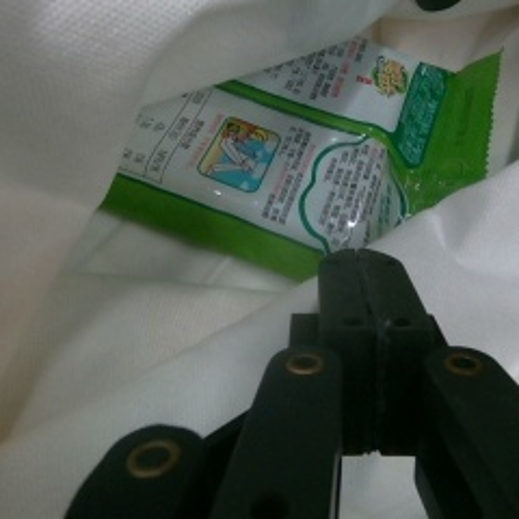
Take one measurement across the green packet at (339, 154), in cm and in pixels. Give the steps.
Real span ~ 13.4 cm
Endpoints: (141, 220), (492, 105)
Apparent span = sqrt((492 - 141)**2 + (220 - 105)**2) = 369 px
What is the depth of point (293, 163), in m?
0.15
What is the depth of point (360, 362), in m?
0.08
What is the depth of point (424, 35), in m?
0.21
